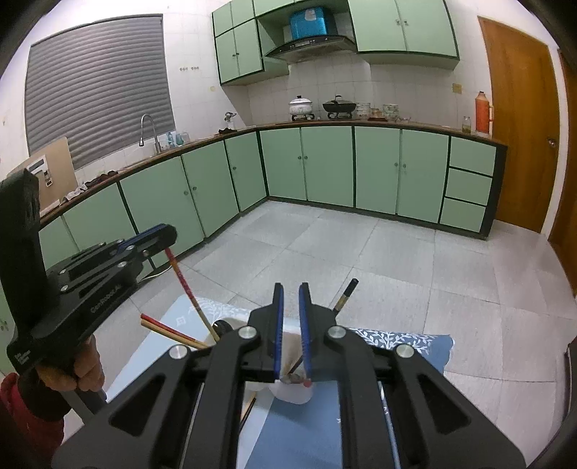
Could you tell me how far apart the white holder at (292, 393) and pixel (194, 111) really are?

2.39m

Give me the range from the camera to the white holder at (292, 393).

0.24m

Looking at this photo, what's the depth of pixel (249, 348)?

0.07m

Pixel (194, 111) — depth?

1.84m

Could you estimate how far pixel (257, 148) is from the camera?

2.01m

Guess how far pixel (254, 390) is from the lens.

0.30m

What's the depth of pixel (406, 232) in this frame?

1.51m

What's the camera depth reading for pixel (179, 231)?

1.48m

